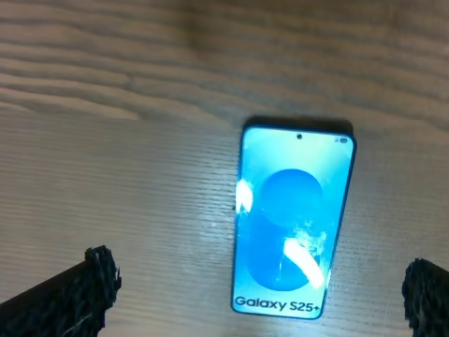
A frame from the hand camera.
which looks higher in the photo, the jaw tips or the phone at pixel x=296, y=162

the phone at pixel x=296, y=162

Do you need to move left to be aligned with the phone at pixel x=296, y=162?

no

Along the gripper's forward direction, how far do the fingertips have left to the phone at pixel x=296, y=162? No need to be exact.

about 11 centimetres

